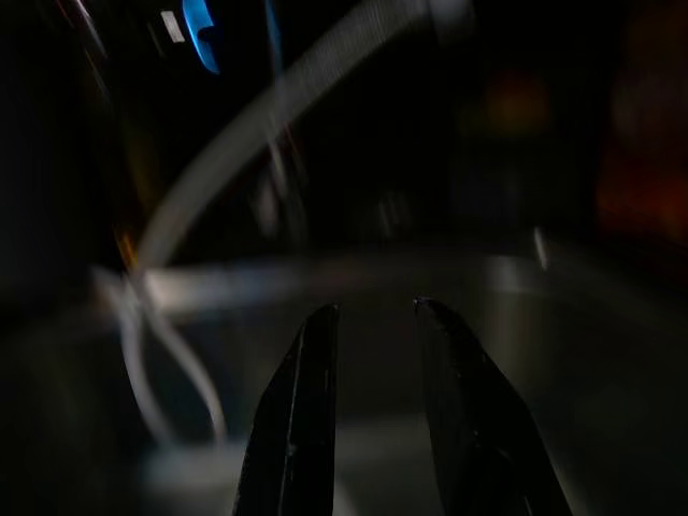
1. Please determine how far apart the surface at x=642, y=60 and the surface at x=526, y=275 are.
0.22 m.
2. How far back from the lens is the surface at x=531, y=123?
0.44 m.
3. Find the distance between the surface at x=617, y=72 and the camera.
0.41 m.
4. Estimate the camera's range to the surface at x=628, y=39.
0.39 m.
5. The surface at x=628, y=39 and the surface at x=617, y=72: distance?
0.03 m.
6. Along the viewing direction, how far away is the surface at x=524, y=254?
0.44 m.
7. How far apart, point to point, are the surface at x=524, y=254 and the surface at x=278, y=215?
0.26 m.
